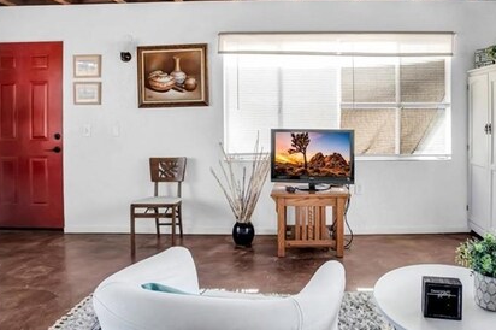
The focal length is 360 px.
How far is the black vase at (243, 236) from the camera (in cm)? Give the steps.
Opposite edges: (243, 222), (243, 248)
Physical size ≈ 24.7 cm
Size in pixels = 248 - 222 = 26 px
Distance from the camera = focal length × physical size / size in pixels = 360 × 24.7 / 26 = 342.0 cm
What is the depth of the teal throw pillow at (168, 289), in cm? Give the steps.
Opposite edges: (141, 285), (189, 292)
Physical size ≈ 16.0 cm
Size in pixels = √((189 - 141)² + (292 - 285)²) = 49 px
Distance from the camera = focal length × physical size / size in pixels = 360 × 16.0 / 49 = 117.6 cm
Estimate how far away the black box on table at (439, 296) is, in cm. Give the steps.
Opposite edges: (442, 277), (442, 319)
Physical size ≈ 16.4 cm
Size in pixels = 319 - 277 = 42 px
Distance from the camera = focal length × physical size / size in pixels = 360 × 16.4 / 42 = 140.6 cm
